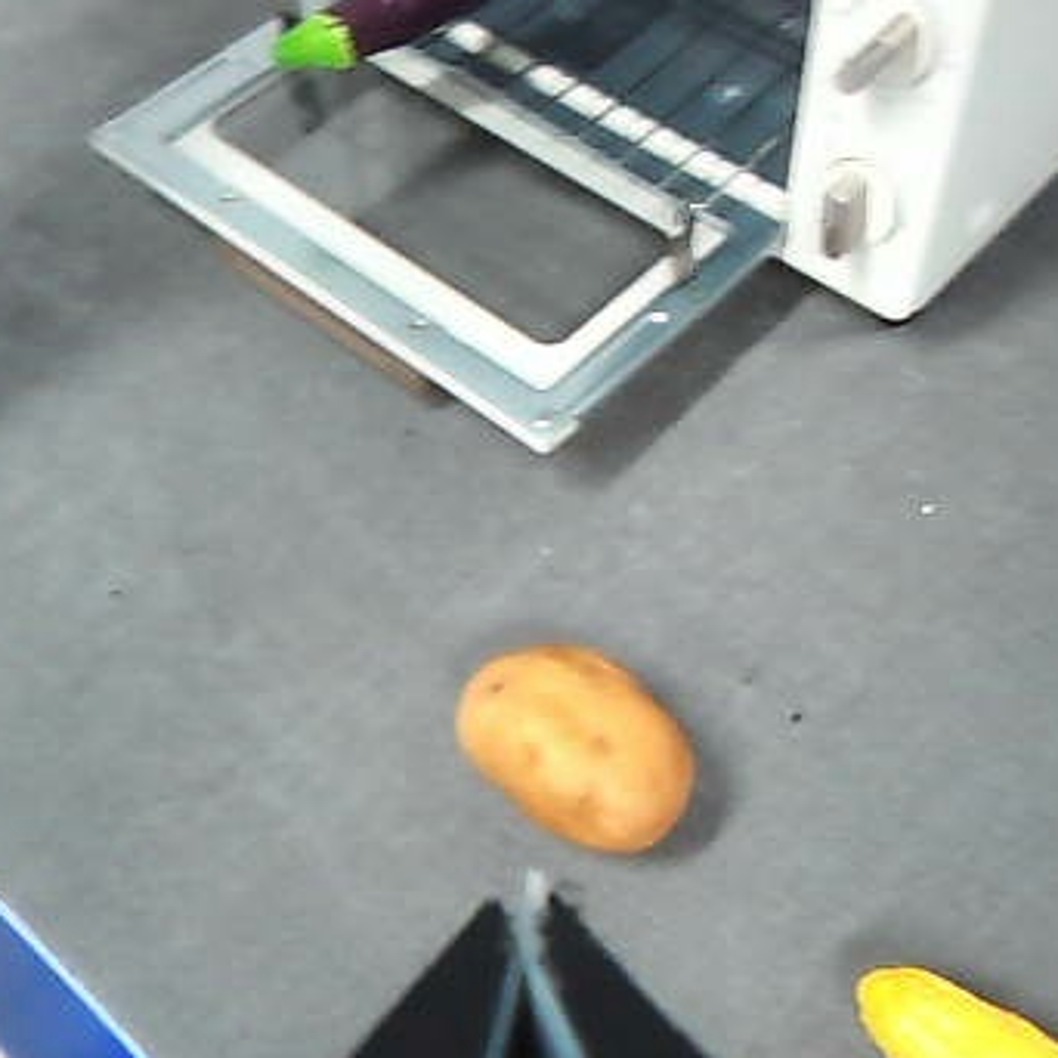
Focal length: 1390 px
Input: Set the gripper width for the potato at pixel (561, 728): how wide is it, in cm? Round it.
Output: 6 centimetres
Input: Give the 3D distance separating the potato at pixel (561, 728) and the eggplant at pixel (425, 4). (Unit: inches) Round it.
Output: 13 inches
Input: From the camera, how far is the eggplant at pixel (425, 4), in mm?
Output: 606 millimetres
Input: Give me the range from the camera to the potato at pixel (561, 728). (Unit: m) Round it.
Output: 0.48 metres
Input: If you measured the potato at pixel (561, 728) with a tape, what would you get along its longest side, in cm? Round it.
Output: 9 centimetres
